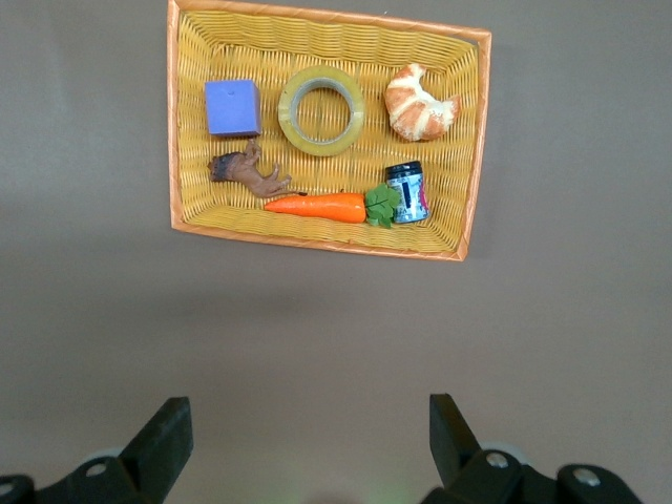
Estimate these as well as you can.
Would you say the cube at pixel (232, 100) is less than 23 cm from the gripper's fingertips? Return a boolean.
False

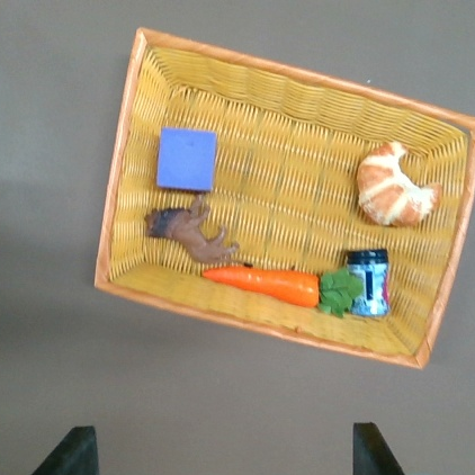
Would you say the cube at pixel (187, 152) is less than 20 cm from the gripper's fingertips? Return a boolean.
False

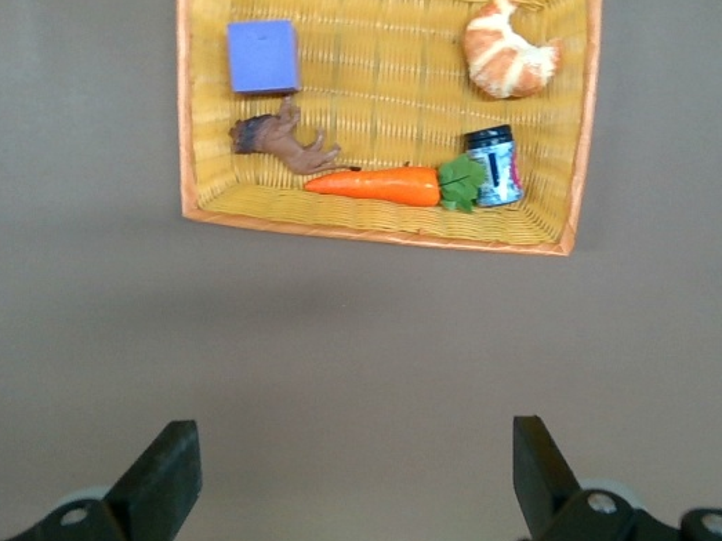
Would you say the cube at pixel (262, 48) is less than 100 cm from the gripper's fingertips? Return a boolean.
True

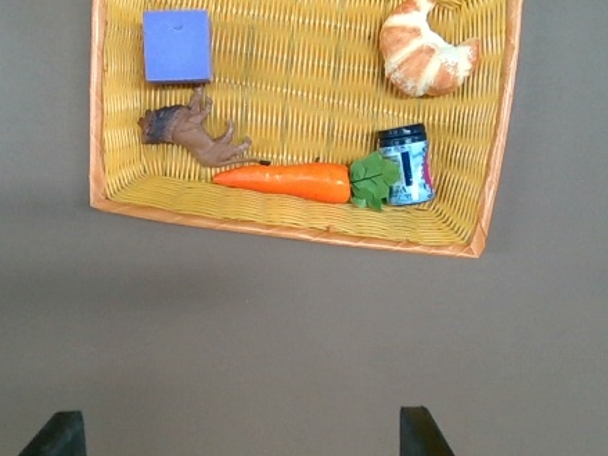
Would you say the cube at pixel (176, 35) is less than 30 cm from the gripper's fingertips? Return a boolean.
False

